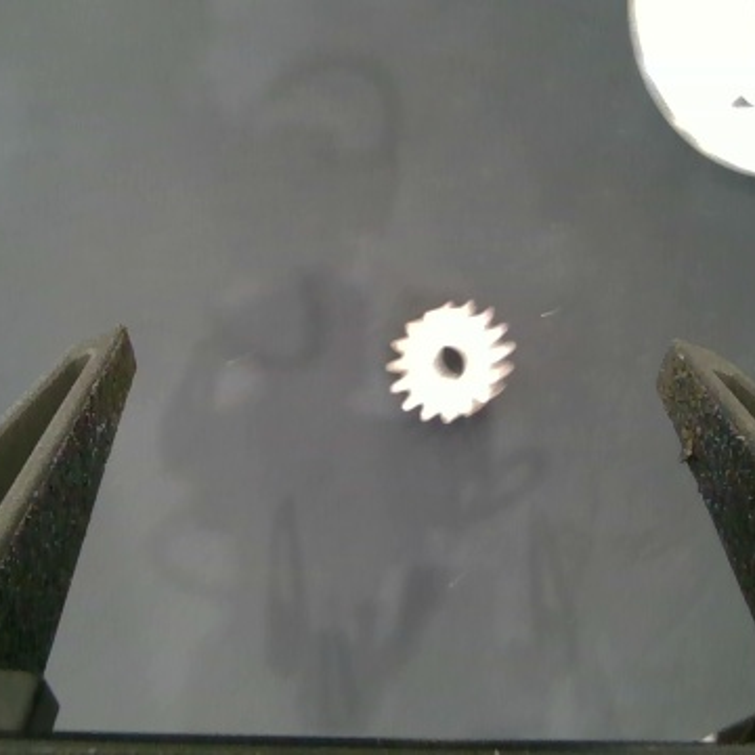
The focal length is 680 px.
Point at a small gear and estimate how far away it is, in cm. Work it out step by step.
Location: (454, 365)
Endpoints: (424, 316), (480, 410)
Size in the image = sqrt((480 - 424)**2 + (410 - 316)**2) = 109 px
Actual size ~ 4.2 cm
Depth = focal length * actual size / size in the image = 680 * 4.2 / 109 = 26.2 cm
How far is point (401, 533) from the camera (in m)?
0.288
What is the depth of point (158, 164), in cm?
25.9
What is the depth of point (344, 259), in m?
0.270
